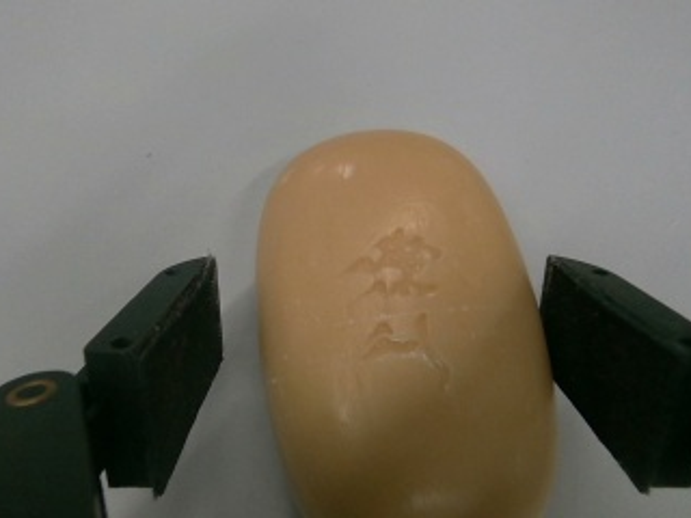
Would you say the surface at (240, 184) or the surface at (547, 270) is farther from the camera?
the surface at (240, 184)
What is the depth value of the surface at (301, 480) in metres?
0.086 m
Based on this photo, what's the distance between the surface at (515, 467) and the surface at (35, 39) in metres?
0.172 m
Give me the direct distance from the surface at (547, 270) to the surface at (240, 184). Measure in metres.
0.078 m
